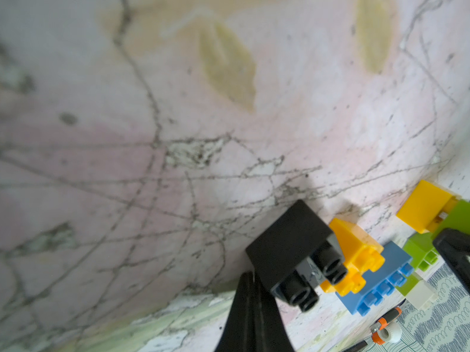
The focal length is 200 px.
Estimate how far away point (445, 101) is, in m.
0.10
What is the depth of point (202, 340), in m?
0.10
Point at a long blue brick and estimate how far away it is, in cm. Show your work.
Pixel: (382, 280)
Edge pixels: (348, 310), (406, 252)
Size in pixels = sqrt((406 - 348)^2 + (310 - 252)^2) = 82 px
Actual size: about 6.9 cm
Distance from the camera = focal length * actual size / size in pixels = 200 * 6.9 / 82 = 16.8 cm
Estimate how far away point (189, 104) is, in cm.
4.6
